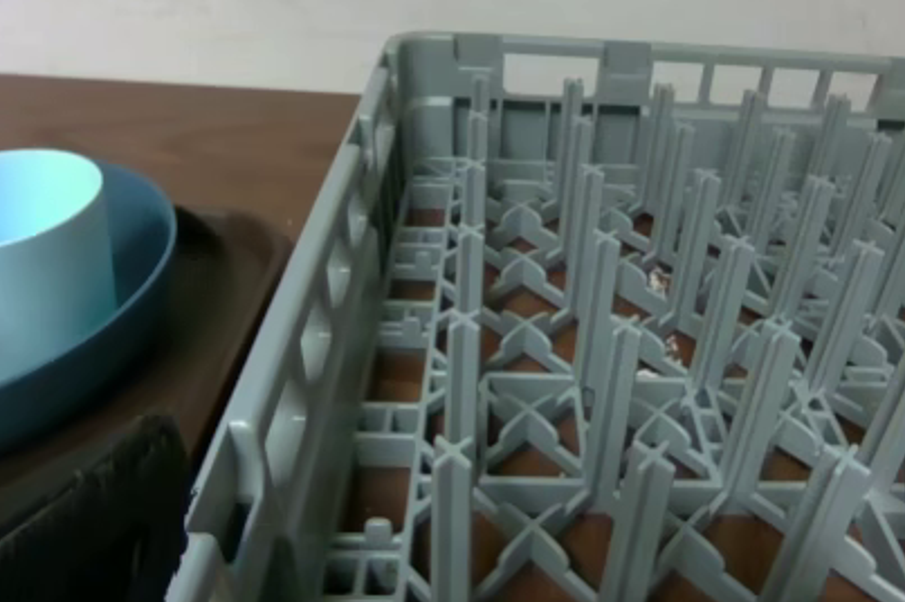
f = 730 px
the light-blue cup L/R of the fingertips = left
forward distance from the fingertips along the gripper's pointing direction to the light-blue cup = 16 centimeters
